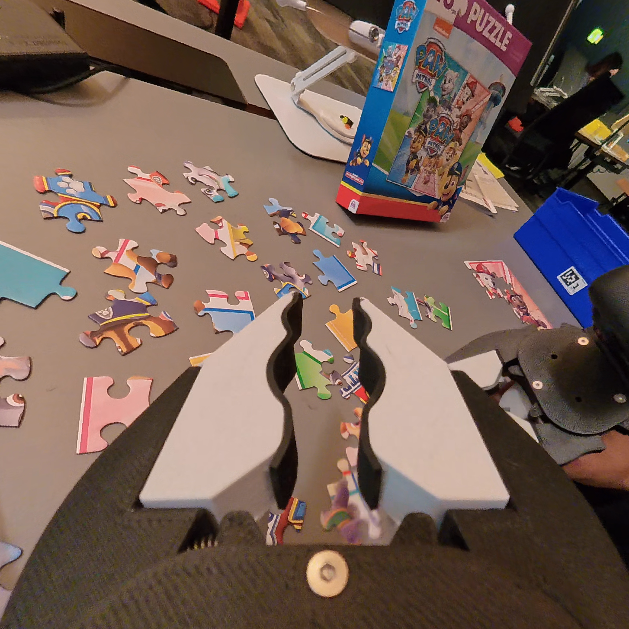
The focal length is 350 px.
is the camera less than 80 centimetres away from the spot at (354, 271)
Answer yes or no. yes
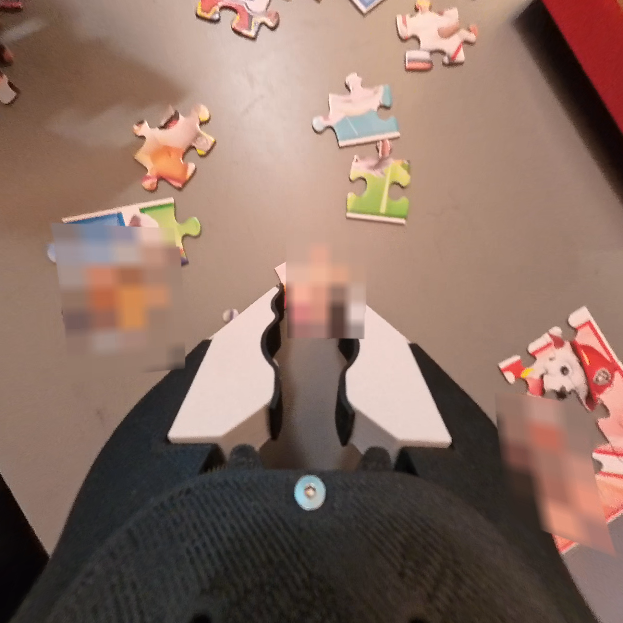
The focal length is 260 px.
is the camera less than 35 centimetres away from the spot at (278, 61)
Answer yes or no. yes
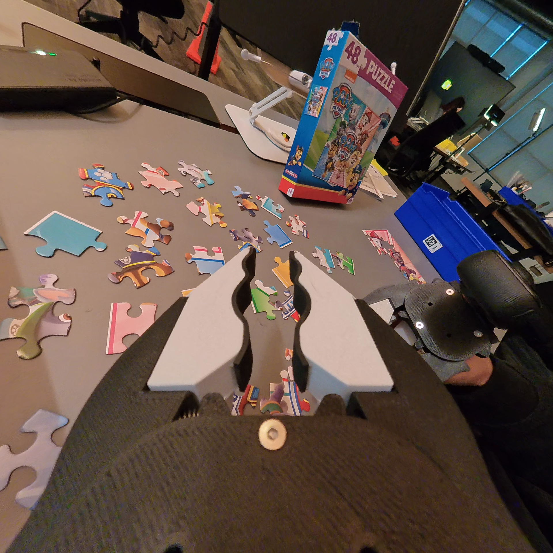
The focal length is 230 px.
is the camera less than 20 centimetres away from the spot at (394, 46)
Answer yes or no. no
